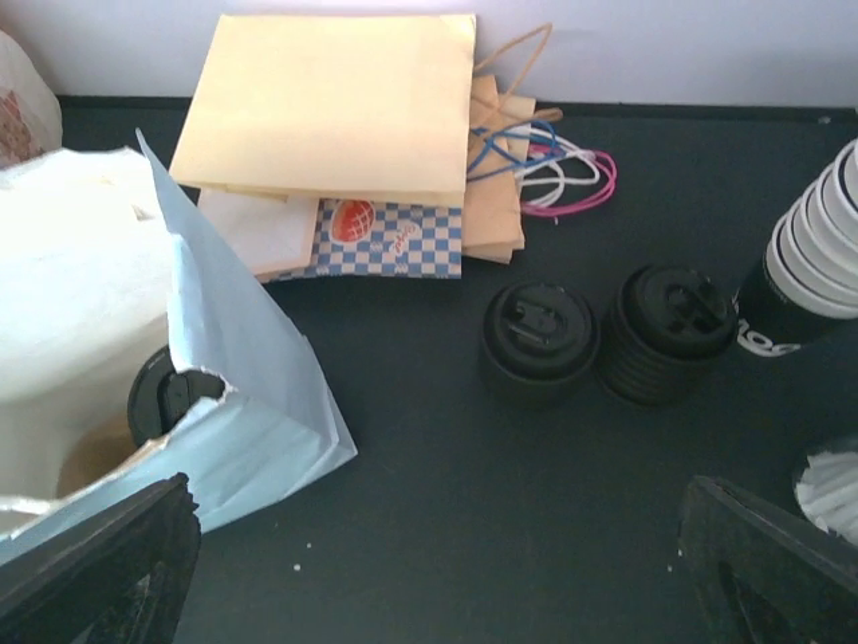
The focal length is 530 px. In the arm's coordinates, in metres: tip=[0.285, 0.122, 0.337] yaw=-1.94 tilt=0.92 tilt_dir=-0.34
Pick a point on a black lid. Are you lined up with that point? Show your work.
Black lid: pixel (677, 311)
Going straight down, the gripper lands at: (459, 568)
Error right in the image ≈ 0.159 m
Error up in the image ≈ 0.161 m
Image right, in the arm's axes = (cos(yaw), sin(yaw)) = (cos(-1.94), sin(-1.94)) = (-0.361, -0.933)
Image up, in the arm's axes = (-sin(yaw), cos(yaw)) = (0.933, -0.361)
Move = error right × image right + error up × image up = 0.159 × (-0.361, -0.933) + 0.161 × (0.933, -0.361) = (0.093, -0.206) m
New position = tip + move = (0.285, 0.122) + (0.093, -0.206) = (0.378, -0.084) m
Distance to move = √(0.093² + (-0.206)²) = 0.226 m
Lined up (within 0.02 m)? 0.226 ≥ 0.02, so no
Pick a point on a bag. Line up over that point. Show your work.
Bag: pixel (94, 302)
Going straight down, the gripper lands at: (459, 568)
Error right in the image ≈ -0.214 m
Error up in the image ≈ 0.139 m
Image right, in the arm's axes = (cos(yaw), sin(yaw)) = (cos(-1.94), sin(-1.94)) = (-0.361, -0.933)
Image up, in the arm's axes = (-sin(yaw), cos(yaw)) = (0.933, -0.361)
Move = error right × image right + error up × image up = -0.214 × (-0.361, -0.933) + 0.139 × (0.933, -0.361) = (0.207, 0.149) m
New position = tip + move = (0.285, 0.122) + (0.207, 0.149) = (0.492, 0.271) m
Distance to move = √(0.207² + 0.149²) = 0.255 m
Lined up already (within 0.02 m)? 0.255 ≥ 0.02, so no
